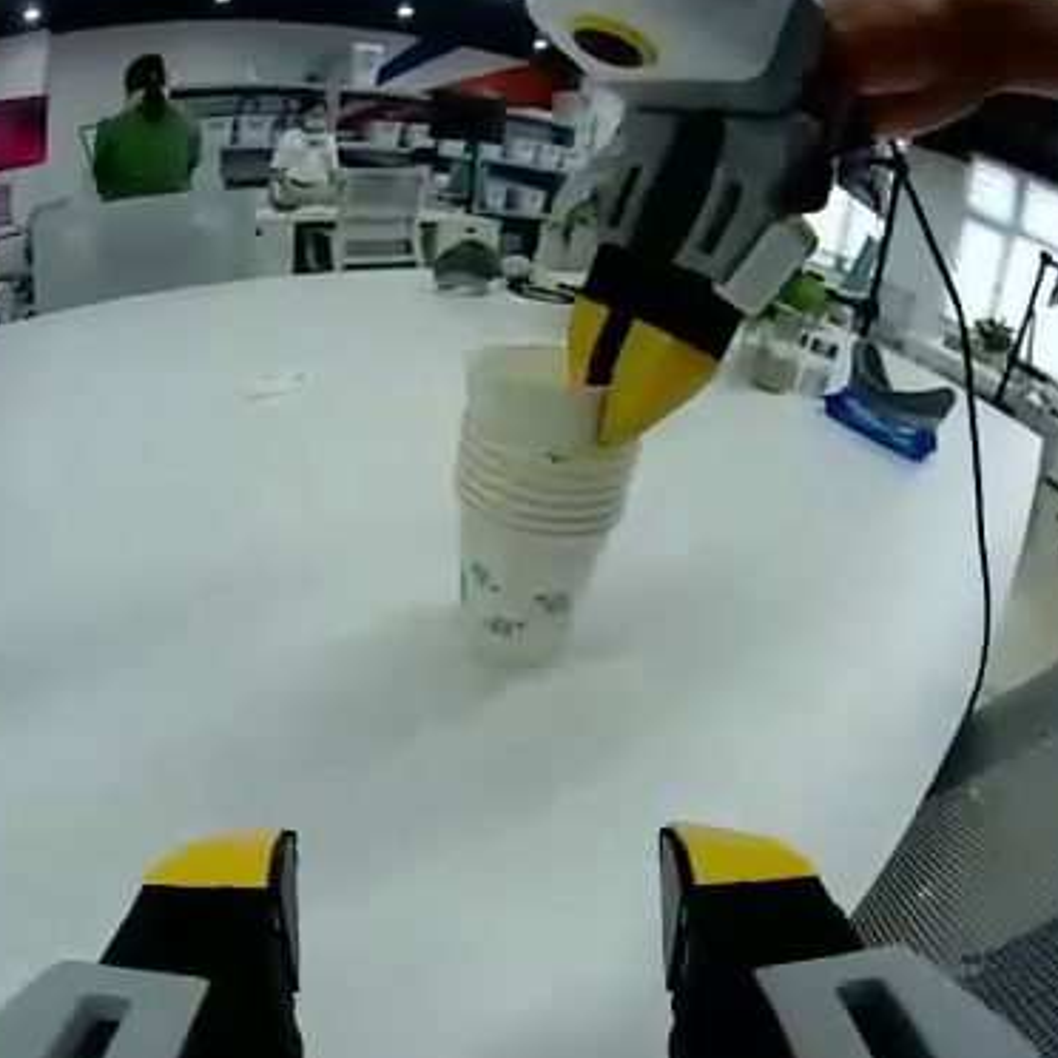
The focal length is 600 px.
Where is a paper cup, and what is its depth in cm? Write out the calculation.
Position in the image: (527, 581)
Edges: (461, 579), (575, 603)
Apparent size = sqrt((575 - 461)**2 + (603 - 579)**2) = 116 px
Real size ~ 5.2 cm
Distance from the camera = focal length * real size / apparent size = 600 * 5.2 / 116 = 26.9 cm
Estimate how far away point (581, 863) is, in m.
0.200
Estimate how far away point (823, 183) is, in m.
0.141
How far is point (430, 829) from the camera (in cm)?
20.7
